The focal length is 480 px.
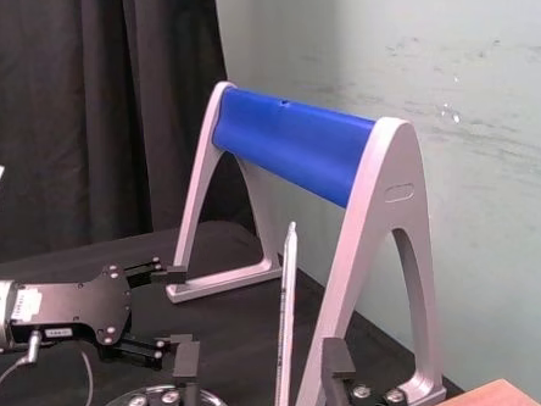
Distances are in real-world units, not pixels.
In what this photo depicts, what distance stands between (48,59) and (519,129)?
3.166 ft

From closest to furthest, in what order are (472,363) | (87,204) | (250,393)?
(250,393) → (472,363) → (87,204)

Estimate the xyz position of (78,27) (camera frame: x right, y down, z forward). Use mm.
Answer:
(-430, -394, 1032)

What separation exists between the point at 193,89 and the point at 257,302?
571 millimetres

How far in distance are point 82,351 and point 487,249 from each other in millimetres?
591

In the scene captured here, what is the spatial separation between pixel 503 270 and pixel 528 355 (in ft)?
0.412

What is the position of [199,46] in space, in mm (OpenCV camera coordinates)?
(-156, -340, 1028)

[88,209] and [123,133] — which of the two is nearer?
[123,133]

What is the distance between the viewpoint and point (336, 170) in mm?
382

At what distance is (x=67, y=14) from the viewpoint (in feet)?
3.359

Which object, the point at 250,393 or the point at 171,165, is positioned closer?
the point at 250,393

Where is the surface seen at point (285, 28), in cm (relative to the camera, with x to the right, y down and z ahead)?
(3.4, -40.4, 110.6)

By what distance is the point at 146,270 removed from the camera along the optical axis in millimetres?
447

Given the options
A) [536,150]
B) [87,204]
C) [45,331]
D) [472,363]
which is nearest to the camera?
[45,331]

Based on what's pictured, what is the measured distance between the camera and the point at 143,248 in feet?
2.528

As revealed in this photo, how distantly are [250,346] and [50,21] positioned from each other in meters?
0.897

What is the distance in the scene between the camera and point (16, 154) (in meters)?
1.141

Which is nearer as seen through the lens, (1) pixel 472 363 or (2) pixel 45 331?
(2) pixel 45 331

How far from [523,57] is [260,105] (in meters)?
0.386

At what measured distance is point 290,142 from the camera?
438 mm

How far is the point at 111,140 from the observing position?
102.8 cm

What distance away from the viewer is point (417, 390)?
18.06 inches

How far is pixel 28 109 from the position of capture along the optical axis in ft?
3.643
